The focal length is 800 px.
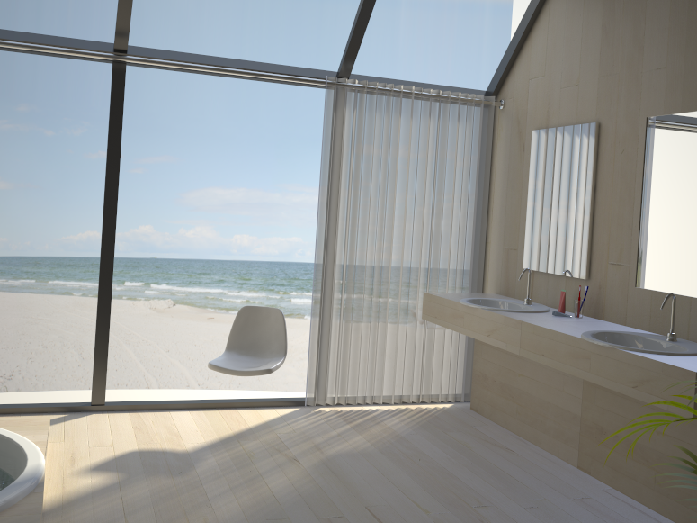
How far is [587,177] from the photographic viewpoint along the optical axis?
14.4 feet

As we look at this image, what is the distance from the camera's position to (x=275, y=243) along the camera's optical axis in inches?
600

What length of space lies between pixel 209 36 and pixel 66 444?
11.8 metres

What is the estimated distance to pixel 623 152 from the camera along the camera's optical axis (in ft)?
13.6

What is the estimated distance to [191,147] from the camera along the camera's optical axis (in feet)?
48.7

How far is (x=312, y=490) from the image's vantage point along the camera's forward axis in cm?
369

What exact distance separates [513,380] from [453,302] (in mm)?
612

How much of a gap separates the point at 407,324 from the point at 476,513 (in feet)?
6.25

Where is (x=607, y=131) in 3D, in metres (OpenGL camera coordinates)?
(1.41, 0.70, -4.26)

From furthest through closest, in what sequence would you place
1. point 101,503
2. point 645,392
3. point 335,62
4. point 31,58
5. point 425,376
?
point 335,62, point 31,58, point 425,376, point 101,503, point 645,392

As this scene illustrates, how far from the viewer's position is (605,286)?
425cm

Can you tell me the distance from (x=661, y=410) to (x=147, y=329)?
12403 mm

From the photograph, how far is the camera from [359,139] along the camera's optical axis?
199 inches

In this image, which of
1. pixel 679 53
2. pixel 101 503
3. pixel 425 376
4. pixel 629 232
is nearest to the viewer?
pixel 101 503

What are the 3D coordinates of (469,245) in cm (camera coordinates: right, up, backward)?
(81, 11, -536)

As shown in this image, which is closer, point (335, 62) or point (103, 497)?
point (103, 497)

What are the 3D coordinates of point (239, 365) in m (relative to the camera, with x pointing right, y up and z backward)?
(-0.60, -0.57, -4.48)

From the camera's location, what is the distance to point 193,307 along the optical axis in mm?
15084

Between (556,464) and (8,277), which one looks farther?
(8,277)

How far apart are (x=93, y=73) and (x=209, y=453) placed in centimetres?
1165

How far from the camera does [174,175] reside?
14.8m

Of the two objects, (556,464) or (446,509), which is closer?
(446,509)

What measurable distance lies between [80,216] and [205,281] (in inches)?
99.4
